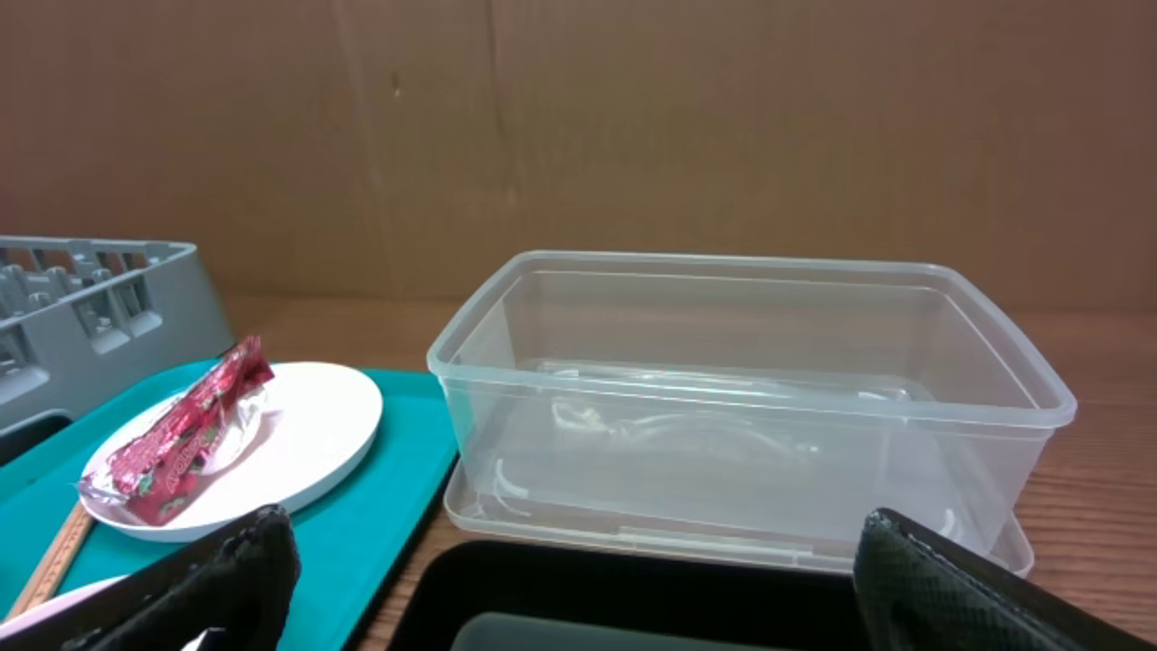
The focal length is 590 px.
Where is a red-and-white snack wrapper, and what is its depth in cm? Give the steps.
Pixel: (150, 476)
Edge pixels: (119, 505), (272, 372)
Size in the image = √((272 − 119)² + (505 − 372)²) = 203 px
Actual size ≈ 12.8 cm
Distance = focal length × actual size ÷ size in the image = 590 × 12.8 ÷ 203 = 37.2 cm
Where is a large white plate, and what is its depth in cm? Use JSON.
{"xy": [322, 405], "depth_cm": 45.9}
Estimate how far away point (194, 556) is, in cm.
7.3
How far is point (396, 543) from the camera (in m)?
0.336
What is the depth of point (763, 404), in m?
0.273
